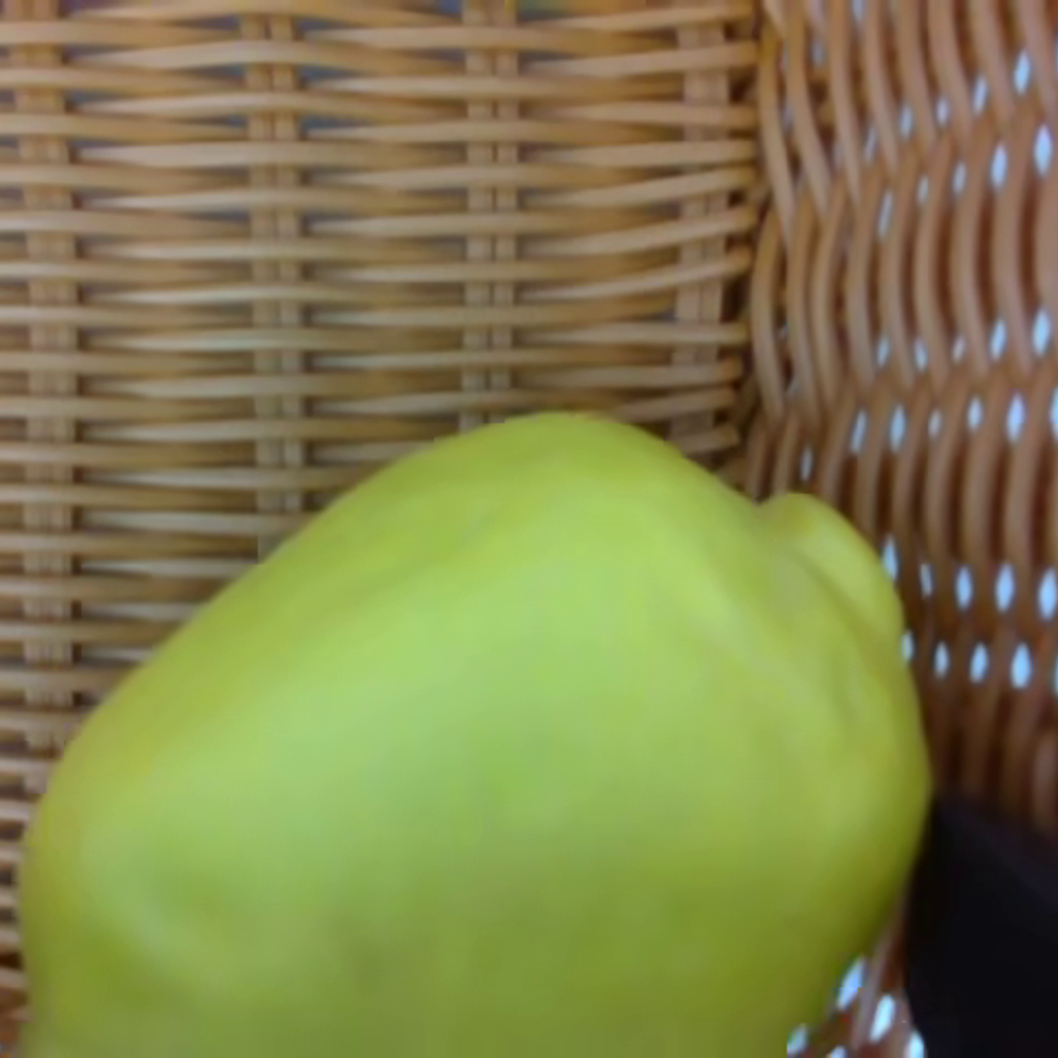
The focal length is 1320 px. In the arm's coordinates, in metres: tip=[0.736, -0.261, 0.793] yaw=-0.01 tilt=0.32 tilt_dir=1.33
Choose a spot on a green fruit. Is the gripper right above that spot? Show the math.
Green fruit: pixel (536, 765)
Spot straight below the gripper: (412, 879)
Error right in the picture ≈ 0.008 m
Error up in the picture ≈ 0.015 m
Picture right, in the arm's axes = (cos(yaw), sin(yaw)) = (cos(-0.01), sin(-0.01)) = (1.000, -0.010)
Picture up, in the arm's axes = (-sin(yaw), cos(yaw)) = (0.010, 1.000)
Move = error right × picture right + error up × picture up = 0.008 × (1.000, -0.010) + 0.015 × (0.010, 1.000) = (0.008, 0.015) m
Target = tip + move = (0.736, -0.261) + (0.008, 0.015) = (0.744, -0.246) m
Length of the move = √(0.008² + 0.015²) = 0.017 m
Lined up (within 0.02 m)? 0.017 < 0.02, so yes
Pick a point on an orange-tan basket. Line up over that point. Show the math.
Orange-tan basket: pixel (51, 296)
Spot straight below the gripper: (412, 879)
Error right in the picture ≈ -0.037 m
Error up in the picture ≈ 0.056 m
Picture right, in the arm's axes = (cos(yaw), sin(yaw)) = (cos(-0.01), sin(-0.01)) = (1.000, -0.010)
Picture up, in the arm's axes = (-sin(yaw), cos(yaw)) = (0.010, 1.000)
Move = error right × picture right + error up × picture up = -0.037 × (1.000, -0.010) + 0.056 × (0.010, 1.000) = (-0.036, 0.056) m
Target = tip + move = (0.736, -0.261) + (-0.036, 0.056) = (0.700, -0.205) m
Length of the move = √((-0.036)² + 0.056²) = 0.067 m
Lined up before the move (within 0.02 m)? 0.067 ≥ 0.02, so no
